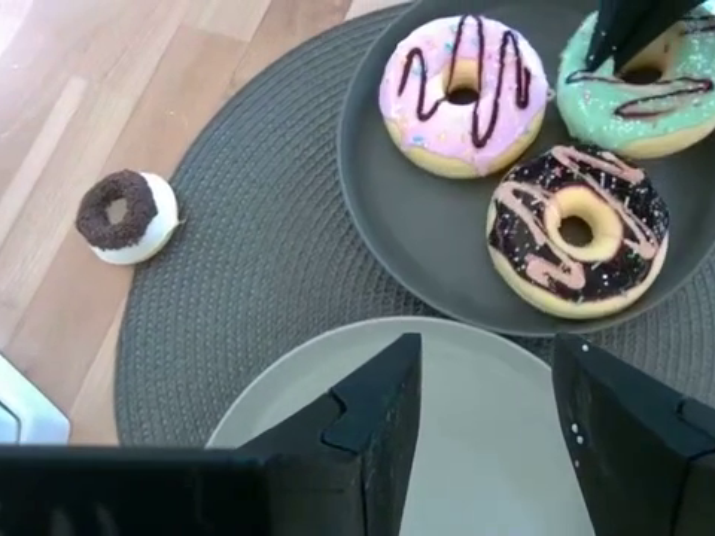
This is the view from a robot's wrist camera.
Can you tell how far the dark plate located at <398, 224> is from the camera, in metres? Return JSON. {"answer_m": 0.240}
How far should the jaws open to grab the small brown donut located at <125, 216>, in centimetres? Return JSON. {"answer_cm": 4.7}
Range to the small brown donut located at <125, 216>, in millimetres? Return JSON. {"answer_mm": 231}
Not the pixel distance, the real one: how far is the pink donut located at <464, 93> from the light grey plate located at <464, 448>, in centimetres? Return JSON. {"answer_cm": 17.1}
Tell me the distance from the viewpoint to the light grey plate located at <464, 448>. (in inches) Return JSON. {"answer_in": 8.6}
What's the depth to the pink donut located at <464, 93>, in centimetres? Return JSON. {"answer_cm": 24.0}
